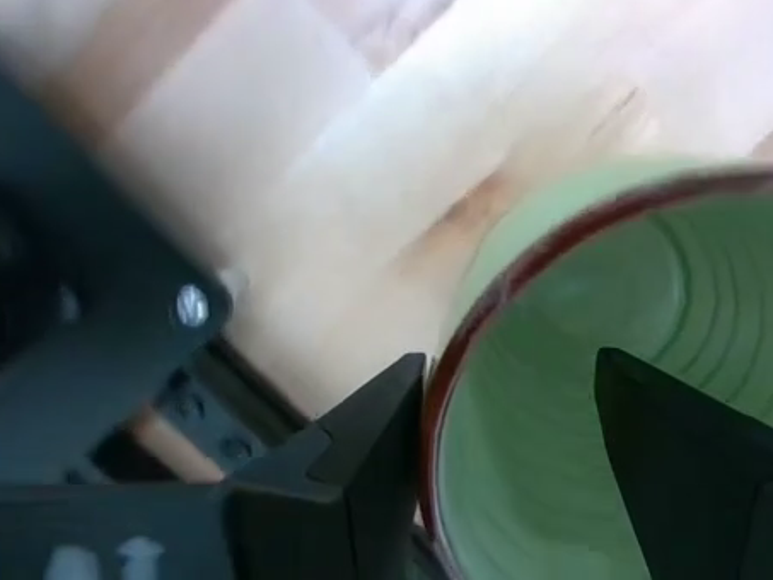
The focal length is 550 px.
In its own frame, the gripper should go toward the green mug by six centimetres to the right and one centimetre up.
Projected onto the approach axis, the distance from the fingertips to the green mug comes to six centimetres.
